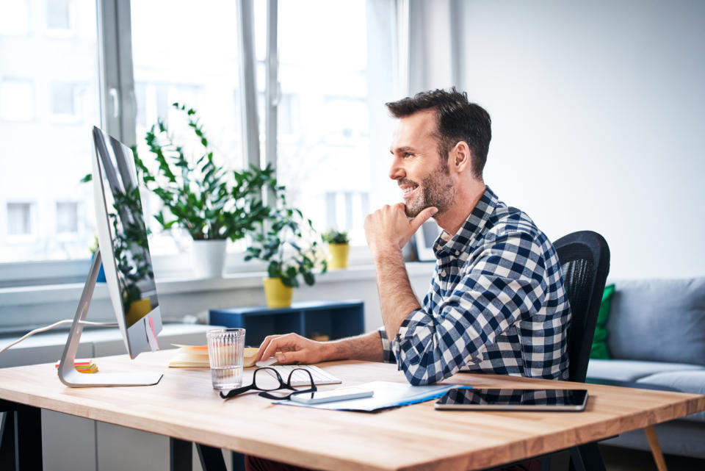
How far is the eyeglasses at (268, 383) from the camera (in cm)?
139.1
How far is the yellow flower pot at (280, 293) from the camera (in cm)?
366.6
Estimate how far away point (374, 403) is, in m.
1.299
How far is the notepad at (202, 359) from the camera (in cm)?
181.8
